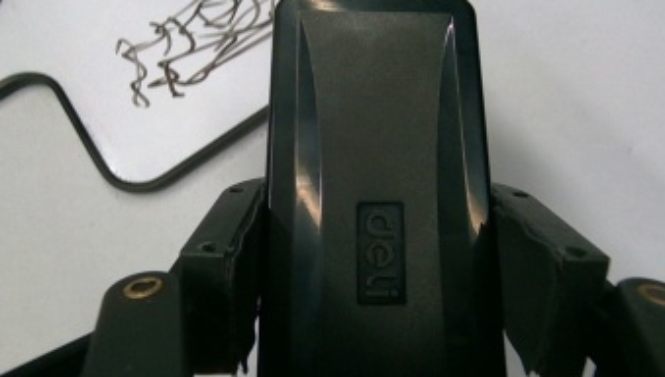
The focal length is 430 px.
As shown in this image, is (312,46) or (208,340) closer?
(208,340)

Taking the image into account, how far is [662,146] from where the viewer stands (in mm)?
155

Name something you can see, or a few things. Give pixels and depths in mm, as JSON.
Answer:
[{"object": "black eraser", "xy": [375, 187], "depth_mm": 80}]

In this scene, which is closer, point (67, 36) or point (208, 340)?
point (208, 340)

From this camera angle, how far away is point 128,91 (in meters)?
0.18

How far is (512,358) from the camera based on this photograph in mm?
131

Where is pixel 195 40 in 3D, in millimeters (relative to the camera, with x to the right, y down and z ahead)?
(-59, -64, 181)

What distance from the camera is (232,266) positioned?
0.208 ft

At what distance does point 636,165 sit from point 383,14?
0.12 meters

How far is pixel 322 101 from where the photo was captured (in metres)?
0.08

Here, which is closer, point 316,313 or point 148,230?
point 316,313

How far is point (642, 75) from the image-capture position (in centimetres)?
16.5

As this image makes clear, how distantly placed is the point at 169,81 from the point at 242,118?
3.7cm

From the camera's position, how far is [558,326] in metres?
0.06

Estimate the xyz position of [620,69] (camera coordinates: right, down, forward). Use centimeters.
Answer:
(11.3, -4.7, 16.6)

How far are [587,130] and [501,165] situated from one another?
0.04 metres

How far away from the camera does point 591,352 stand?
66mm

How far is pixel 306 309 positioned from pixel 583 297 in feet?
0.14
